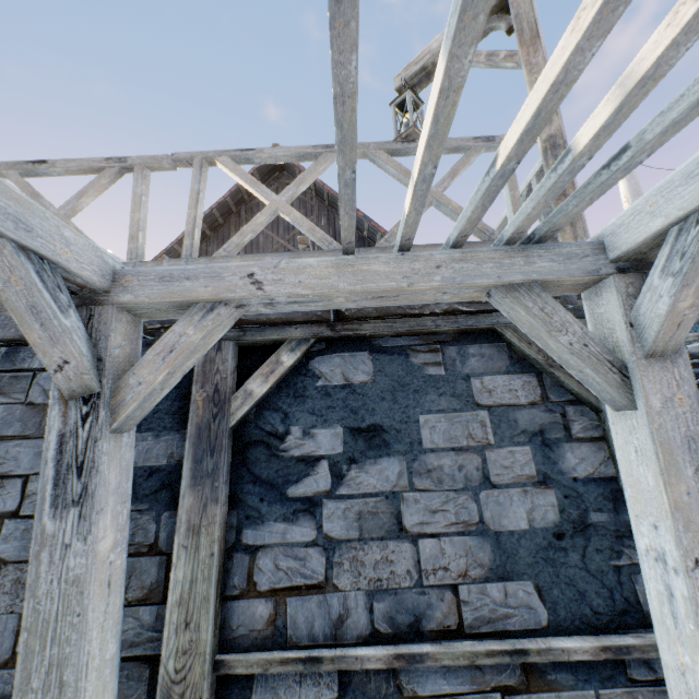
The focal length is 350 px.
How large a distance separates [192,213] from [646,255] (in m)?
2.94

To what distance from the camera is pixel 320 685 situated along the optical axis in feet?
6.13

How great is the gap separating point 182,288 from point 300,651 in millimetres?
2041

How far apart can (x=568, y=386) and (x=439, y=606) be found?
64.0 inches

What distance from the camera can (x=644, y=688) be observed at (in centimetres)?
184

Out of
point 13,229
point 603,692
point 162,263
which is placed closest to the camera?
point 13,229

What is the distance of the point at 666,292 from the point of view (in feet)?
4.95

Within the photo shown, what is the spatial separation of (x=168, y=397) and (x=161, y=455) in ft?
1.33

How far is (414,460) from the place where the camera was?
2299 millimetres

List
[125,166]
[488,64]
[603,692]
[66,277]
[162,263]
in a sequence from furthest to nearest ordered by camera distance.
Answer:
[488,64]
[125,166]
[162,263]
[603,692]
[66,277]

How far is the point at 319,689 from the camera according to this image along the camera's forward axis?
6.10 feet

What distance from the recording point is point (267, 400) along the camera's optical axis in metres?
2.47

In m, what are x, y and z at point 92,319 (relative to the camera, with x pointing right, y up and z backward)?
(-1.26, 0.15, -1.71)

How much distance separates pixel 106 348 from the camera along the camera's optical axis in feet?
5.50

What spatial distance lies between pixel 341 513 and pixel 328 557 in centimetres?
25

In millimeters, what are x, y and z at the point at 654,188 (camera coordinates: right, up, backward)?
(1302, 687, -1491)

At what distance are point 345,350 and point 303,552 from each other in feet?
4.40

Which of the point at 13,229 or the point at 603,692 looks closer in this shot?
the point at 13,229

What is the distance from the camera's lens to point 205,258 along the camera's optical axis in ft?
8.72

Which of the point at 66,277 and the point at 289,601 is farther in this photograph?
the point at 289,601

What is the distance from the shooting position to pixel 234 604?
2.01m

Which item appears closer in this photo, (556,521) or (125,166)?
(556,521)

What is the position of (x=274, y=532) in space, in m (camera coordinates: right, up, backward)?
(-0.46, -1.13, -2.15)
